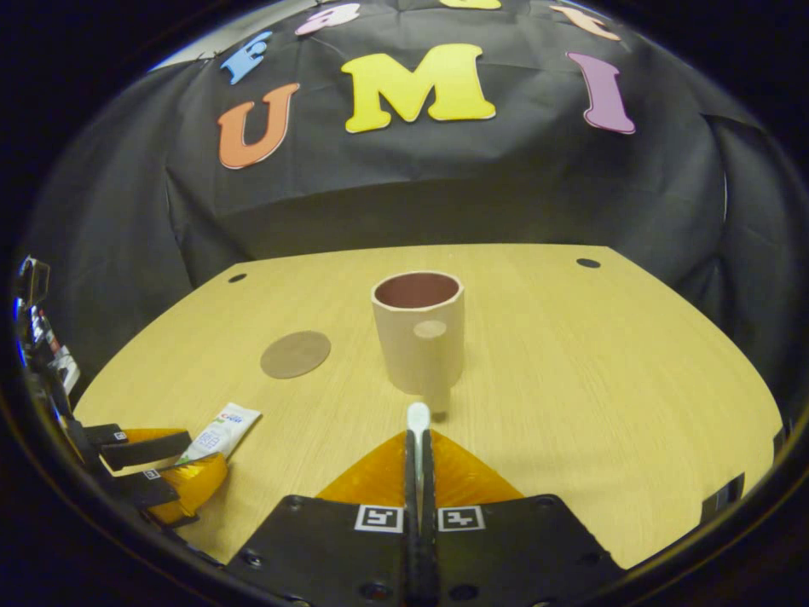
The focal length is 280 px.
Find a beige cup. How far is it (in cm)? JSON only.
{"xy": [418, 299], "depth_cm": 26.4}
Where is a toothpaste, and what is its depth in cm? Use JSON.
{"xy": [221, 436], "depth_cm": 16.8}
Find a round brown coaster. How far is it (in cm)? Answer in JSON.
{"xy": [297, 352], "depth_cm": 31.1}
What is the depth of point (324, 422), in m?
0.217
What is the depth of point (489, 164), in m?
0.504
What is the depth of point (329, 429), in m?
0.210
